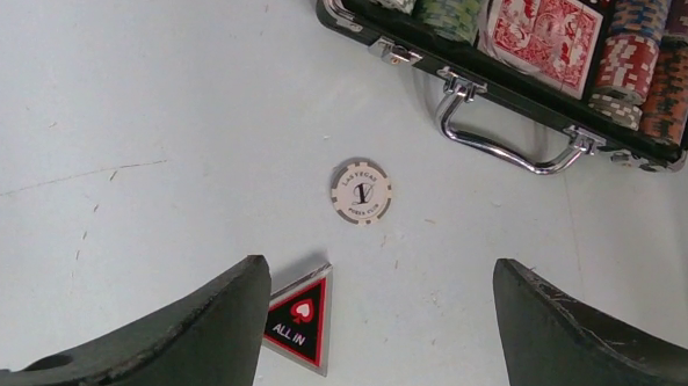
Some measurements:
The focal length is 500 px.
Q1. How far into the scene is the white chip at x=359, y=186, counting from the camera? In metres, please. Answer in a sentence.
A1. The camera is separated from the white chip at x=359, y=186 by 0.320 m.

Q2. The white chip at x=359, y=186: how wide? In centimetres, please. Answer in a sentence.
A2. The width across the white chip at x=359, y=186 works out to 4.1 cm.

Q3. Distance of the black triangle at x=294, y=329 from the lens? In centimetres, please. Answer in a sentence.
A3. Relative to the camera, the black triangle at x=294, y=329 sits at a depth of 30.3 cm.

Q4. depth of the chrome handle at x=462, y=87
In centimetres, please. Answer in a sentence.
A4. Along the camera's viewing axis, the chrome handle at x=462, y=87 is 31.0 cm out.

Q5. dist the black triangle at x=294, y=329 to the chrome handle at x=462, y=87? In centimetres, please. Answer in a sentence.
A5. The Euclidean distance from the black triangle at x=294, y=329 to the chrome handle at x=462, y=87 measures 18.1 cm.

